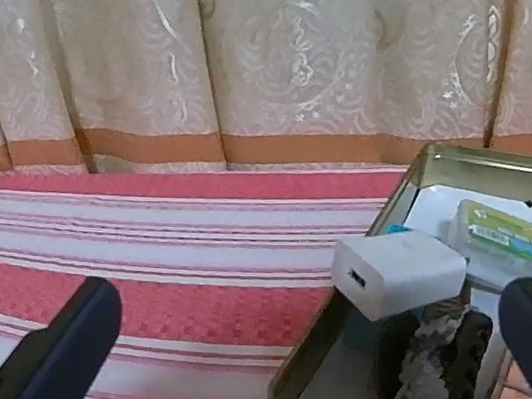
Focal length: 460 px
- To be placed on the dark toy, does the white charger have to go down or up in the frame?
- down
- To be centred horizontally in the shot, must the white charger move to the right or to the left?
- left
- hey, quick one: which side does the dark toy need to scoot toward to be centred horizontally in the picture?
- left
